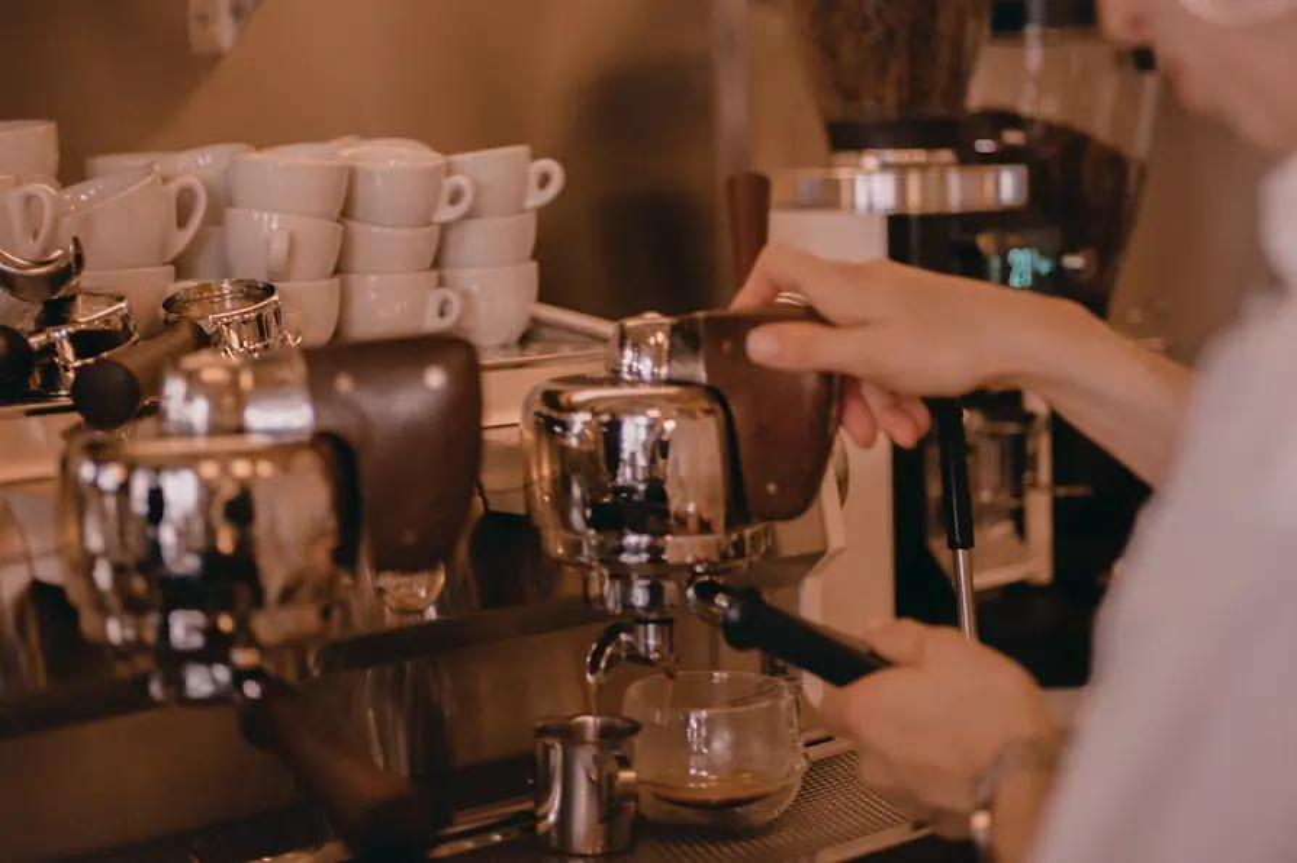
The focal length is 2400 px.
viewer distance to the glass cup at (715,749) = 1.267 m.
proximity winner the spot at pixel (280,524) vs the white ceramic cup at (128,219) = The spot at pixel (280,524).
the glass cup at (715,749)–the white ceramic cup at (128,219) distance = 0.451 m.
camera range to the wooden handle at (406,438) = 1.081 m.
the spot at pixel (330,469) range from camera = 1.058 m.
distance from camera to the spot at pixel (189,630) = 1.043 m.
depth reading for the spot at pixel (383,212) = 1.475 m.
